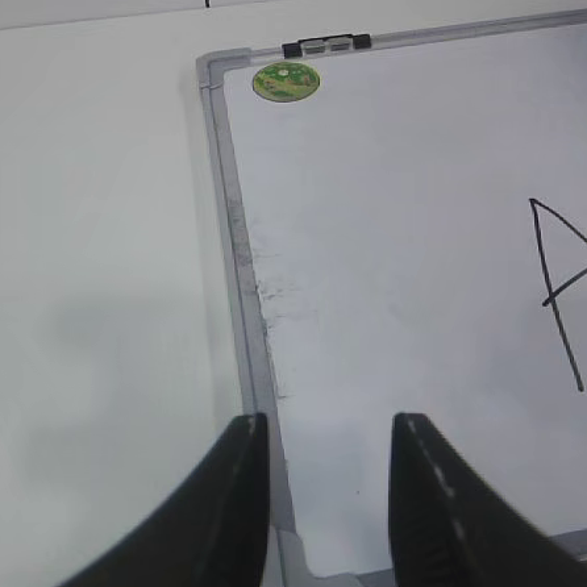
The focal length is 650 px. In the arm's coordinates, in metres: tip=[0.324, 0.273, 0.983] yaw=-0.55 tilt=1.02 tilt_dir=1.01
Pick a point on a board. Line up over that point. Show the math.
Board: pixel (383, 273)
Where the gripper would land: below the picture
Offset right in the picture ≈ 0.040 m
Offset up in the picture ≈ 0.204 m
Picture right, in the arm's axes = (cos(yaw), sin(yaw)) = (cos(-0.55), sin(-0.55)) = (0.853, -0.523)
Picture up, in the arm's axes = (-sin(yaw), cos(yaw)) = (0.523, 0.853)
Move = offset right × picture right + offset up × picture up = 0.040 × (0.853, -0.523) + 0.204 × (0.523, 0.853) = (0.141, 0.153) m
Target = tip + move = (0.324, 0.273) + (0.141, 0.153) = (0.465, 0.426) m
Distance to move = √(0.141² + 0.153²) = 0.208 m
Lined up already (within 0.02 m)? 0.208 ≥ 0.02, so no
